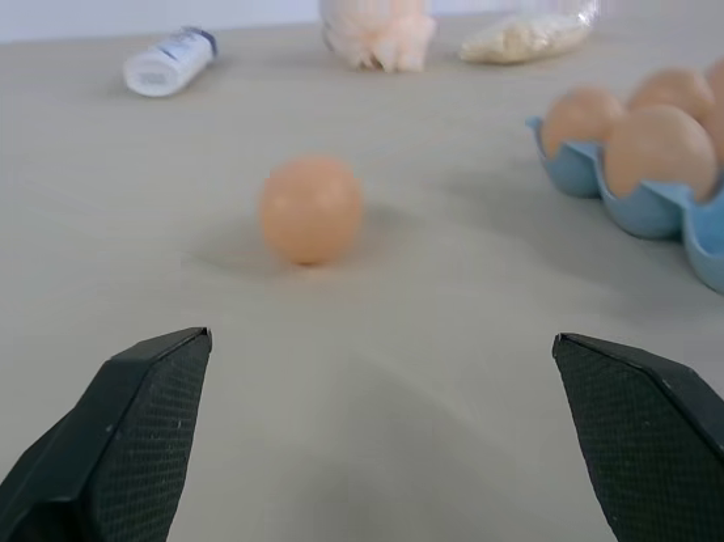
Query: how wide the loose egg is, in cm?
Result: 4.1cm
